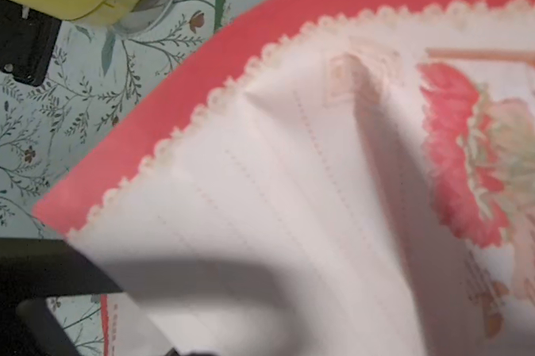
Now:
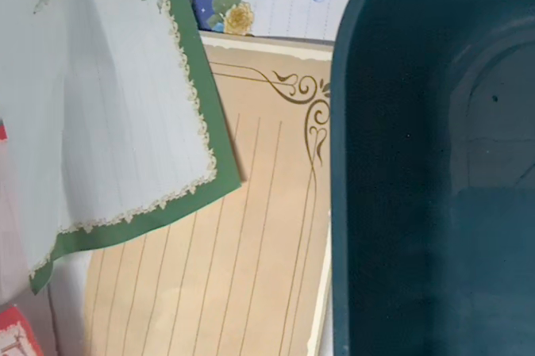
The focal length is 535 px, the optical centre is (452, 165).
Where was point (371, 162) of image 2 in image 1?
hidden
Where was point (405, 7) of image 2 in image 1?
out of view
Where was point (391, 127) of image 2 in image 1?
out of view
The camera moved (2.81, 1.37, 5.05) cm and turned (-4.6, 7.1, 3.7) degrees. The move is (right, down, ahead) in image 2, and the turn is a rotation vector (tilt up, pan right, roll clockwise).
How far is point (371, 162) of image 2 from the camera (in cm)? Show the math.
In image 1: hidden, so can't triangulate
Depth by eye ~ 16.7 cm
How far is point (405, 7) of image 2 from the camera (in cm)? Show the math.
In image 1: out of view, so can't triangulate
Depth by eye ~ 17.1 cm
